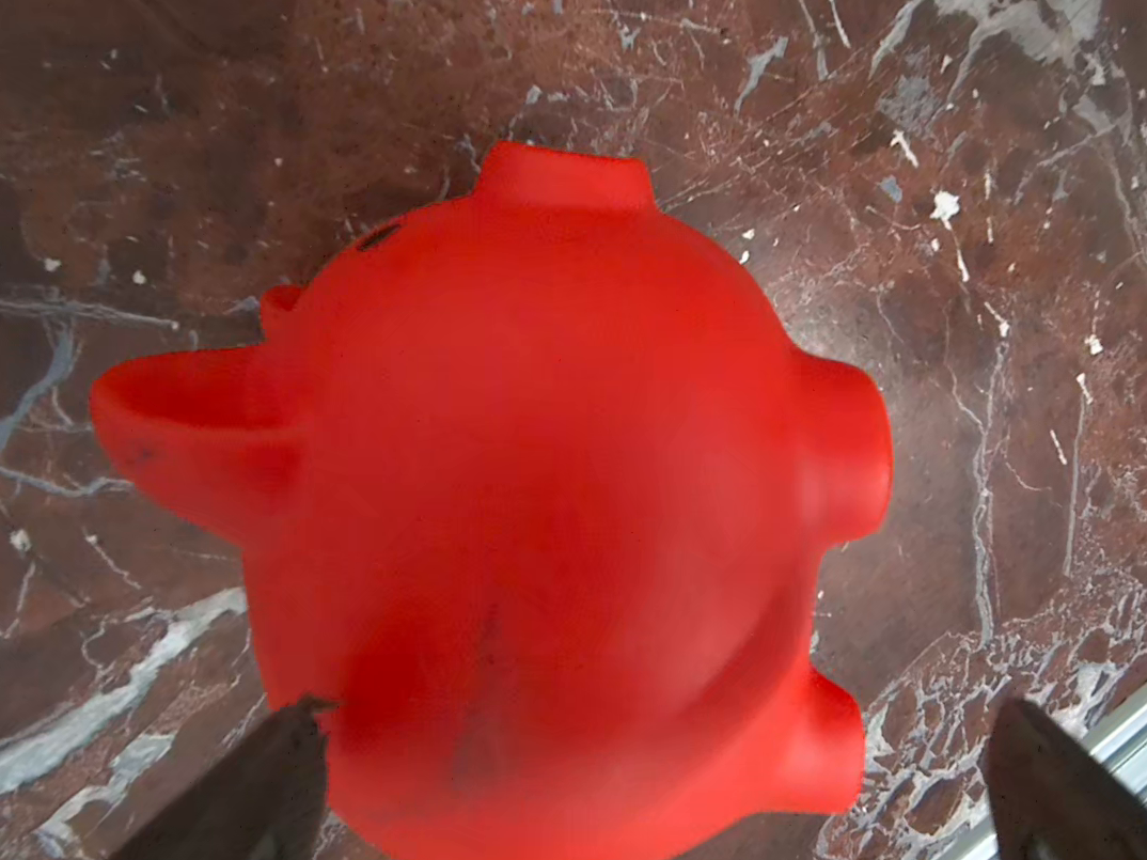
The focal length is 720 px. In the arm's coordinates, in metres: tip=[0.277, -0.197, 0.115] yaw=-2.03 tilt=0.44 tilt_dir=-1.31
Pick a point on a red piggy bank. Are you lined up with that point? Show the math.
Red piggy bank: pixel (531, 468)
Going straight down, the gripper lands at: (652, 742)
Gap right in the image ≈ -0.015 m
Gap up in the image ≈ 0.036 m
Image right, in the arm's axes = (cos(yaw), sin(yaw)) = (cos(-2.03), sin(-2.03)) = (-0.443, -0.896)
Image up, in the arm's axes = (-sin(yaw), cos(yaw)) = (0.896, -0.443)
Move = gap right * image right + gap up * image up = -0.015 * (-0.443, -0.896) + 0.036 * (0.896, -0.443) = (0.039, -0.003) m
Target = tip + move = (0.277, -0.197) + (0.039, -0.003) = (0.316, -0.200) m
Length of the move = sqrt(0.039^2 + (-0.003)^2) = 0.039 m
Lined up (within 0.02 m)? 0.039 >= 0.02, so no
